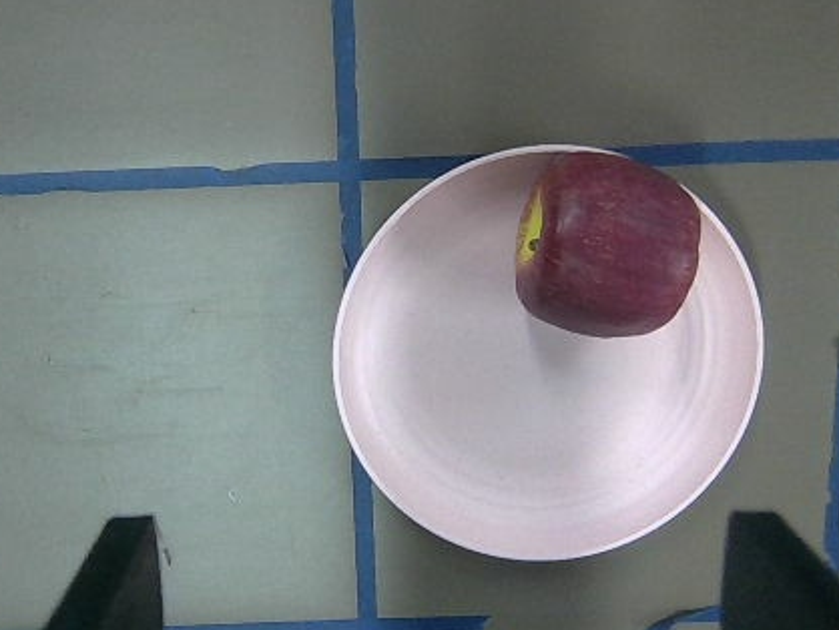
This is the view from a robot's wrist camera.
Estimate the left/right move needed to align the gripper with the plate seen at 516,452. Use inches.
2.1 in to the right
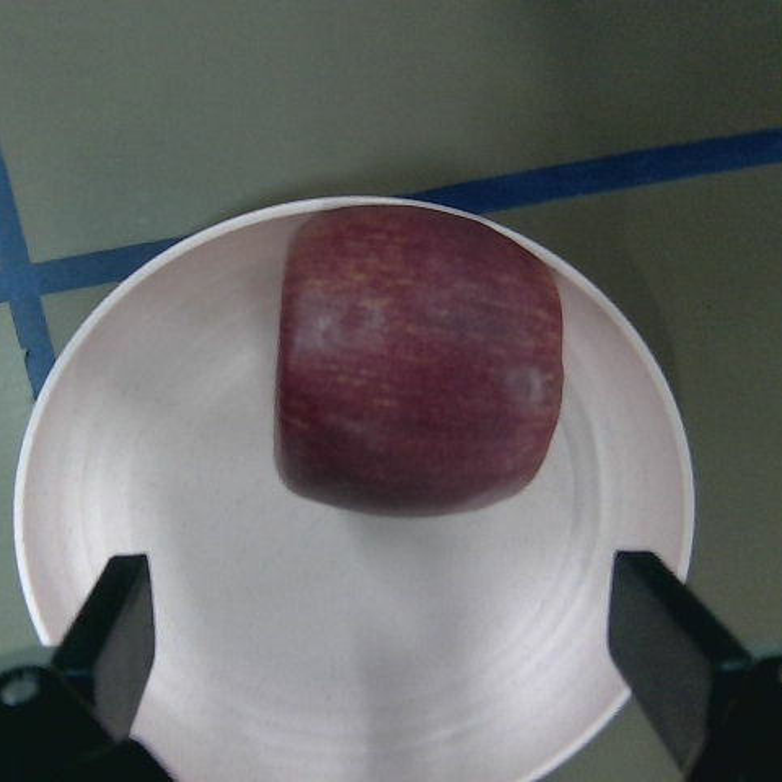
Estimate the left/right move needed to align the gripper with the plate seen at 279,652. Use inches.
1.1 in to the left
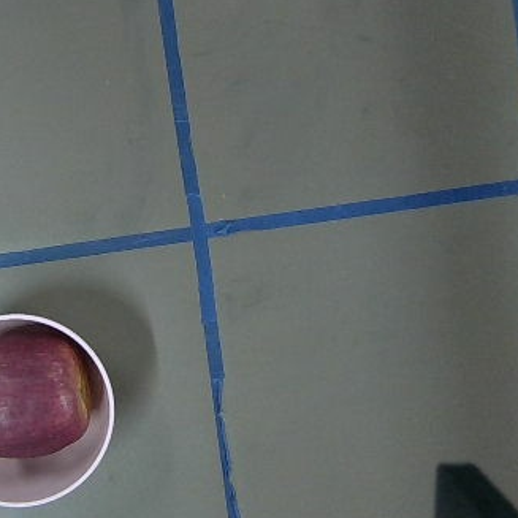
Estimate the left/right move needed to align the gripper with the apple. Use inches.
3.6 in to the left
